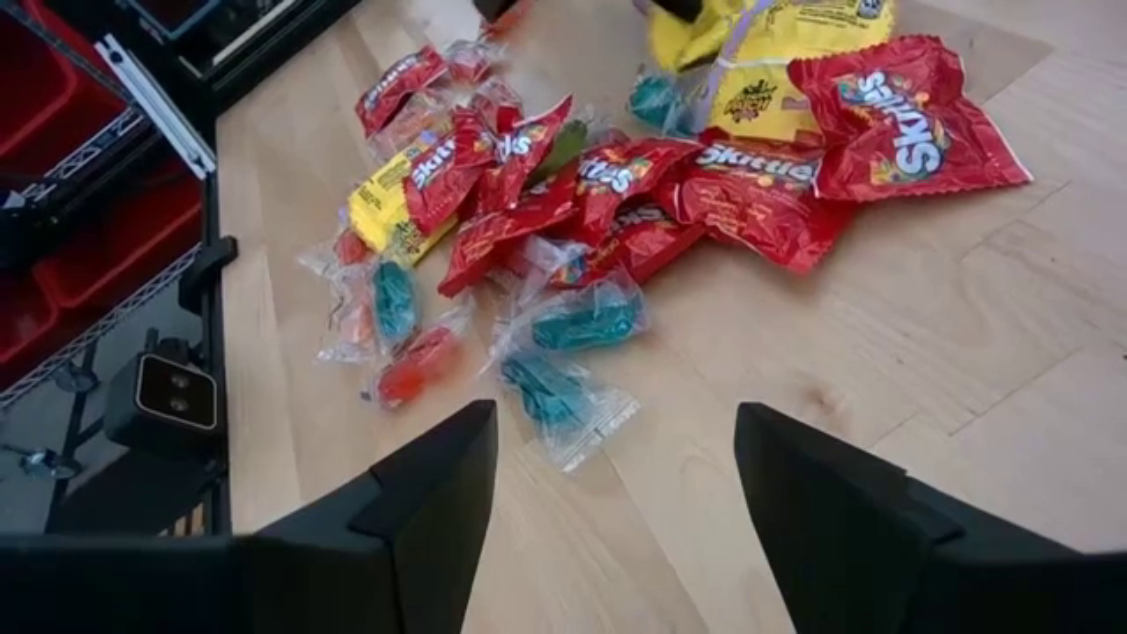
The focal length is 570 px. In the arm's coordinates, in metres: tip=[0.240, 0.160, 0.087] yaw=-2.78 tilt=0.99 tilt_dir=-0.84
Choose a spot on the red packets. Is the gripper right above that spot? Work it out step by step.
Red packets: at (907, 122)
Where the gripper would land: (747, 517)
Offset right in the picture ≈ 0.083 m
Offset up in the picture ≈ 0.135 m
Picture right, in the arm's axes = (cos(yaw), sin(yaw)) = (cos(-2.78), sin(-2.78)) = (-0.935, -0.354)
Picture up, in the arm's axes = (-sin(yaw), cos(yaw)) = (0.354, -0.935)
Move = offset right × picture right + offset up × picture up = 0.083 × (-0.935, -0.354) + 0.135 × (0.354, -0.935) = (-0.030, -0.156) m
Goal = tip + move = (0.240, 0.160) + (-0.030, -0.156) = (0.210, 0.004) m
Length of the move = √((-0.030)² + (-0.156)²) = 0.159 m
Lined up (within 0.02 m)? 0.159 ≥ 0.02, so no
